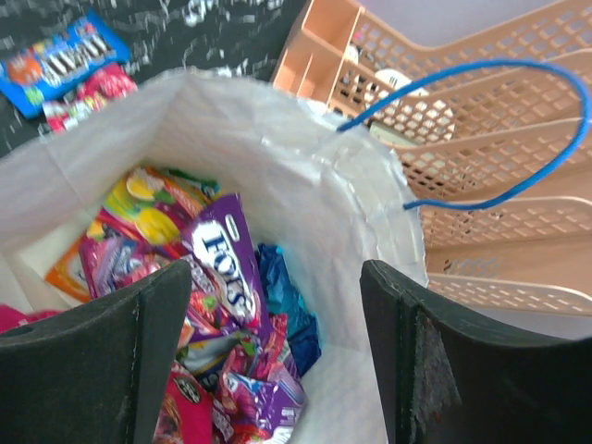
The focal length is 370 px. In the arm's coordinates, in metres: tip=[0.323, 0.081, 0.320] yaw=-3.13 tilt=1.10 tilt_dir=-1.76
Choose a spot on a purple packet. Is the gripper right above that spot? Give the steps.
Purple packet: at (216, 240)
Where the gripper would land: (202, 280)
Error right in the image ≈ 0.009 m
Error up in the image ≈ 0.034 m
Image right, in the arm's axes = (cos(yaw), sin(yaw)) = (cos(-3.13), sin(-3.13)) = (-1.000, -0.012)
Image up, in the arm's axes = (-sin(yaw), cos(yaw)) = (0.012, -1.000)
Move = error right · image right + error up · image up = 0.009 · (-1.000, -0.012) + 0.034 · (0.012, -1.000) = (-0.009, -0.034) m
Goal = tip + move = (0.323, 0.081) + (-0.009, -0.034) = (0.314, 0.047) m
Length of the move = √((-0.009)² + (-0.034)²) = 0.035 m
Lined up (within 0.02 m)? 0.035 ≥ 0.02, so no
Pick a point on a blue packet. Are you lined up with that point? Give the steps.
Blue packet: at (48, 68)
Where the gripper would land: (202, 280)
Error right in the image ≈ -0.155 m
Error up in the image ≈ 0.220 m
Image right, in the arm's axes = (cos(yaw), sin(yaw)) = (cos(-3.13), sin(-3.13)) = (-1.000, -0.012)
Image up, in the arm's axes = (-sin(yaw), cos(yaw)) = (0.012, -1.000)
Move = error right · image right + error up · image up = -0.155 · (-1.000, -0.012) + 0.220 · (0.012, -1.000) = (0.158, -0.218) m
Goal = tip + move = (0.323, 0.081) + (0.158, -0.218) = (0.481, -0.137) m
Length of the move = √(0.158² + (-0.218)²) = 0.269 m
Lined up (within 0.02 m)? 0.269 ≥ 0.02, so no
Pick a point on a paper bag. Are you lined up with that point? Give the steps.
Paper bag: at (324, 191)
Where the gripper would land: (202, 280)
Error right in the image ≈ 0.085 m
Error up in the image ≈ 0.072 m
Image right, in the arm's axes = (cos(yaw), sin(yaw)) = (cos(-3.13), sin(-3.13)) = (-1.000, -0.012)
Image up, in the arm's axes = (-sin(yaw), cos(yaw)) = (0.012, -1.000)
Move = error right · image right + error up · image up = 0.085 · (-1.000, -0.012) + 0.072 · (0.012, -1.000) = (-0.084, -0.073) m
Goal = tip + move = (0.323, 0.081) + (-0.084, -0.073) = (0.239, 0.008) m
Length of the move = √((-0.084)² + (-0.073)²) = 0.111 m
Lined up (within 0.02 m)? 0.111 ≥ 0.02, so no
